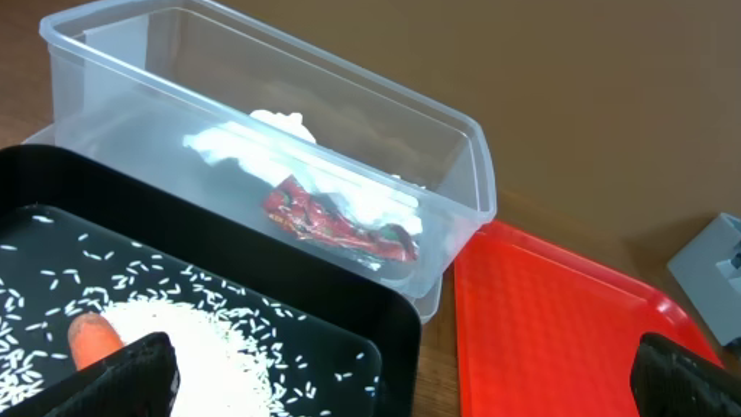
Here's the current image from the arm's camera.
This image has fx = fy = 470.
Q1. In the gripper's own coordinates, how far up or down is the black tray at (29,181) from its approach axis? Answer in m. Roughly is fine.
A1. 0.05 m down

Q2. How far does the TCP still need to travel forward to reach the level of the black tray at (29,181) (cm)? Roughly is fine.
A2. 19 cm

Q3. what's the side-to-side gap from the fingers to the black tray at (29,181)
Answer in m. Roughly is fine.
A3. 0.23 m to the left

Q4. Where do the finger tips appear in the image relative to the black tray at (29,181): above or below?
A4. below

